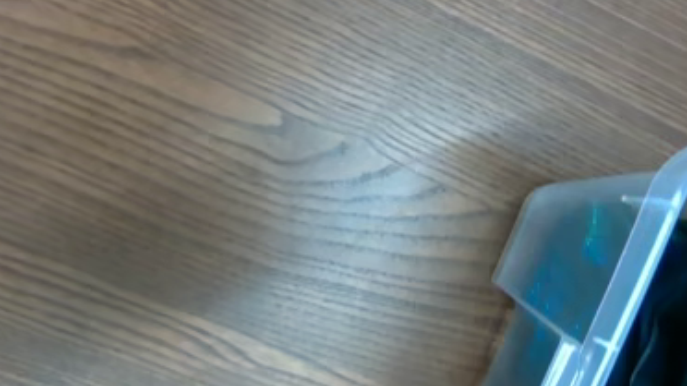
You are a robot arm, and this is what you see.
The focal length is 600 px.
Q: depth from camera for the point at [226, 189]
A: 0.326m
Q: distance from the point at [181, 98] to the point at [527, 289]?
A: 0.216m
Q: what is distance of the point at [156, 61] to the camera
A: 0.316m
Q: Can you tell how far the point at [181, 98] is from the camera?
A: 0.320m
